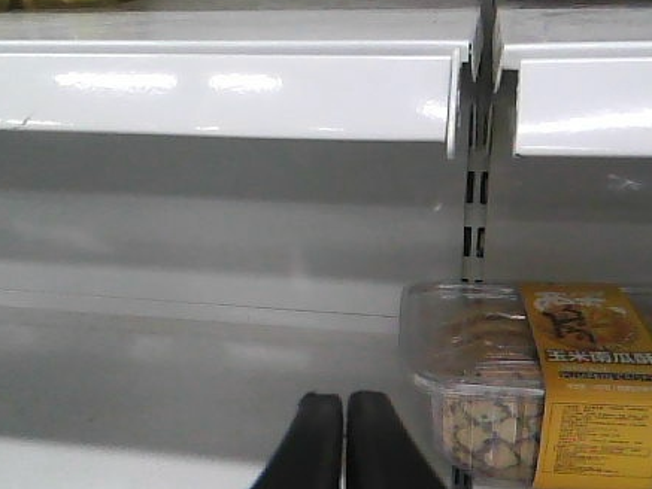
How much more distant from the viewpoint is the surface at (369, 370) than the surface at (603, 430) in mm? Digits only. 193
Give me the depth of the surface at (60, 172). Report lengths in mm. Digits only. 707
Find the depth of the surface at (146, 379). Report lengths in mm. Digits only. 630
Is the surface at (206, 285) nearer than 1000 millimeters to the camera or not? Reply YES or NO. YES
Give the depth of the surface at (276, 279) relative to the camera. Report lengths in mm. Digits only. 697
